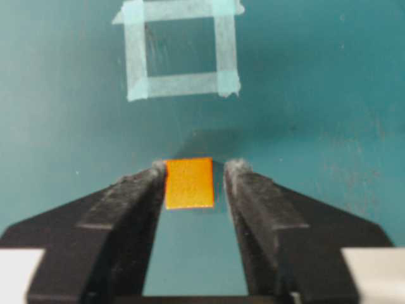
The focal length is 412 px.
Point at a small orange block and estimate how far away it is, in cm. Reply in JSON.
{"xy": [189, 182], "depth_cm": 20.8}
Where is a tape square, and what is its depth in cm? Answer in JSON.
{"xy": [183, 51], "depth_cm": 24.4}
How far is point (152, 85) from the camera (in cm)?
24.3
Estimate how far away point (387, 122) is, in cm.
23.8
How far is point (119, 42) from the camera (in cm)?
24.5
